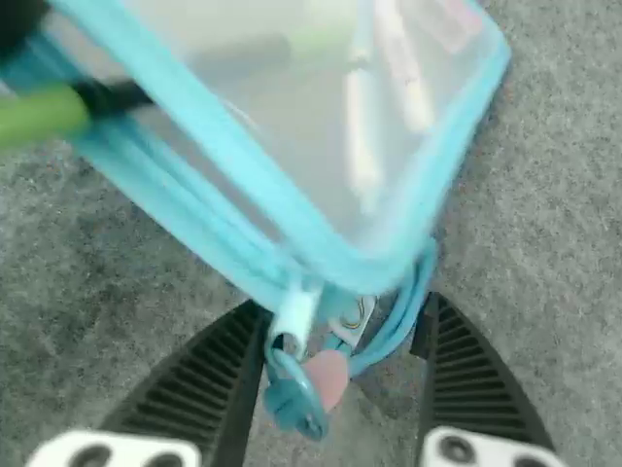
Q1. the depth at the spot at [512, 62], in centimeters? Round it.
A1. Depth: 24 cm.

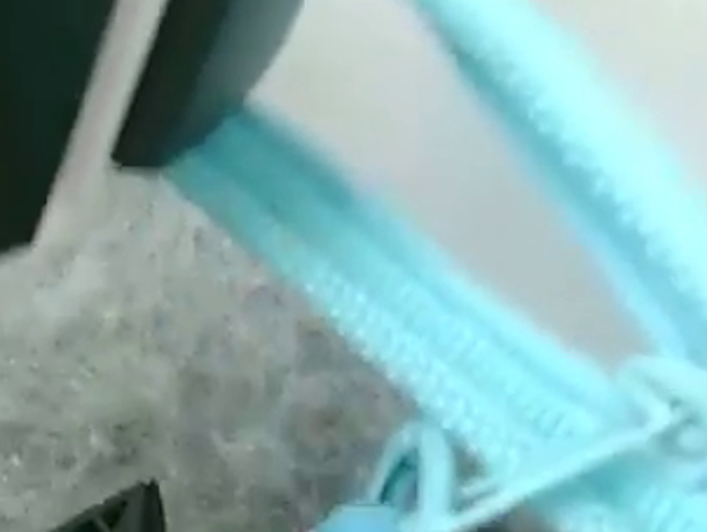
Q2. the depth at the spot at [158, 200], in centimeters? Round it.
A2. Depth: 24 cm.

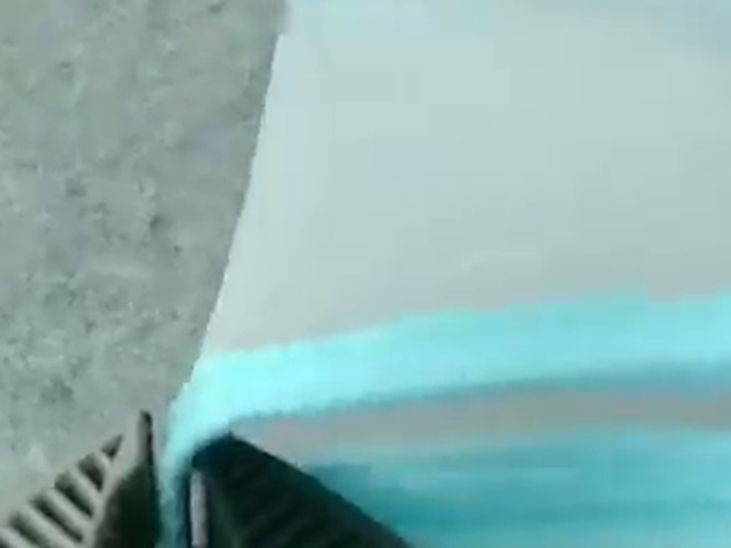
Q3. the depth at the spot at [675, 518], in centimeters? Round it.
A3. Depth: 17 cm.

